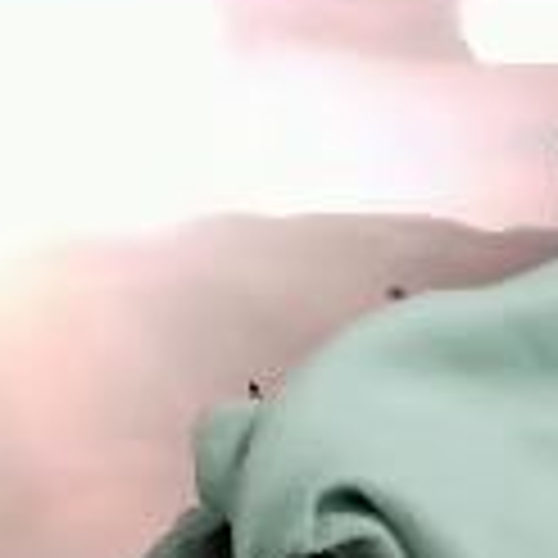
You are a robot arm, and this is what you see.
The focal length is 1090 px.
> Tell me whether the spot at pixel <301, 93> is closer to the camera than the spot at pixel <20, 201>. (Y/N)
N
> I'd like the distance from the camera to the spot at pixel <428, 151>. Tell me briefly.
35.2 inches or so.
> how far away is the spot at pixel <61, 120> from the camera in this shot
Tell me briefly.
It's 31.0 inches away.
